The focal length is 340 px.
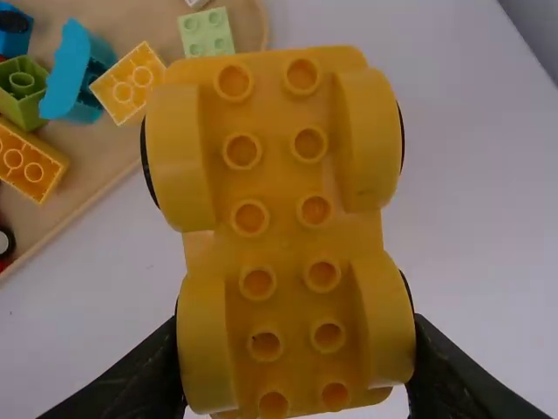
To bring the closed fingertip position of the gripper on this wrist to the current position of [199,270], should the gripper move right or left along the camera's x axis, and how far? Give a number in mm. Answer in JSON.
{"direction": "left", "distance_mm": 22}

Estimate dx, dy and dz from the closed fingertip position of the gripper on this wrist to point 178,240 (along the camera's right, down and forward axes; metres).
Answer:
(-0.080, -0.014, 0.156)

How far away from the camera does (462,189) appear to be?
0.782 feet

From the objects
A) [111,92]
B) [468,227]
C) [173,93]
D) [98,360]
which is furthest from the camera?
[98,360]

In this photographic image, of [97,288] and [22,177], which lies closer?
[22,177]

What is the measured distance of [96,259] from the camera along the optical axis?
255mm

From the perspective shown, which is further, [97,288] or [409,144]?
[97,288]

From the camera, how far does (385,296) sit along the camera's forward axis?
0.08 metres

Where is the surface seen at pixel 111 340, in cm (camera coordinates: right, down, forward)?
(-13.6, 9.8, 26.1)

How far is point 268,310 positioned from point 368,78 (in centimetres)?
5.8

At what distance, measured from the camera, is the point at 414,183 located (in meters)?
0.24

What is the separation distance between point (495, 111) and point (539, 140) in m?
0.04

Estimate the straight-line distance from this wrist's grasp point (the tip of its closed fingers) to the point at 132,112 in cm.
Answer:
18.8

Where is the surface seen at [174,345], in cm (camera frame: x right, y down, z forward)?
(-2.7, 3.2, 8.2)

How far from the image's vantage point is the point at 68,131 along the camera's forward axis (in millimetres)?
243

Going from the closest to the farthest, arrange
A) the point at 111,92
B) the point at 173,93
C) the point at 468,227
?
the point at 173,93, the point at 111,92, the point at 468,227

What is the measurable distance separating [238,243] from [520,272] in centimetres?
24.4

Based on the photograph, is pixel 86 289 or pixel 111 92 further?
pixel 86 289

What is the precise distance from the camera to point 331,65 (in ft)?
0.26

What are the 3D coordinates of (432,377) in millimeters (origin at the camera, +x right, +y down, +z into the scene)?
(31, 35, 72)

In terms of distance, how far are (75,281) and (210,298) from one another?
0.23 meters

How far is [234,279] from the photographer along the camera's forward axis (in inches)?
3.24

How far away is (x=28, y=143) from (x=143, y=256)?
0.10 m

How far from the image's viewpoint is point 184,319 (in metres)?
0.07

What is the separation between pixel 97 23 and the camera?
23.5 centimetres

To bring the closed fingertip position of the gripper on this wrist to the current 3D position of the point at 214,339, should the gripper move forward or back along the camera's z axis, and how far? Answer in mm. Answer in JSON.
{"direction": "back", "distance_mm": 21}

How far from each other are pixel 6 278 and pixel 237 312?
0.27 m
